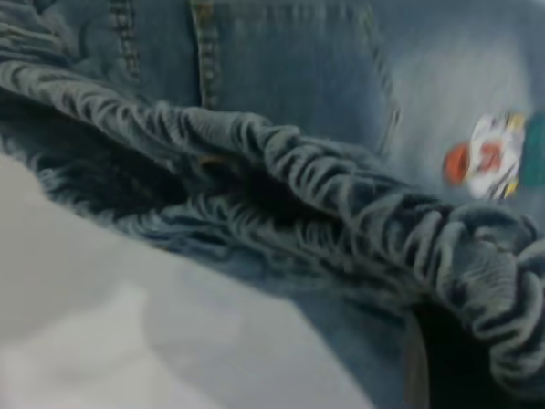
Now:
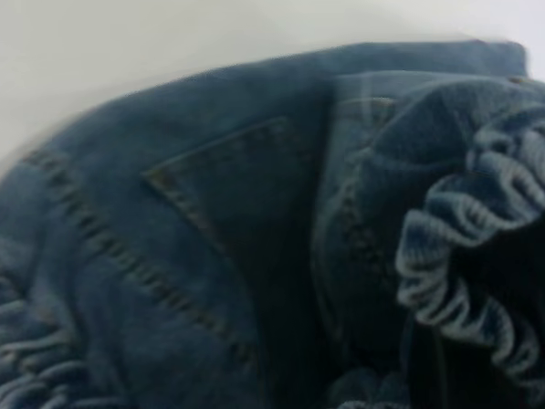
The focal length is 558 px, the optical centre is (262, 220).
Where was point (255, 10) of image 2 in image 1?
out of view
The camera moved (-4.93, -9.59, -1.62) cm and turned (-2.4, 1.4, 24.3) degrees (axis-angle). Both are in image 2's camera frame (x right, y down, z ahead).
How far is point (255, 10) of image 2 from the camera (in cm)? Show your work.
Same point in image 1: out of view, so can't triangulate
Estimated depth: about 31.5 cm
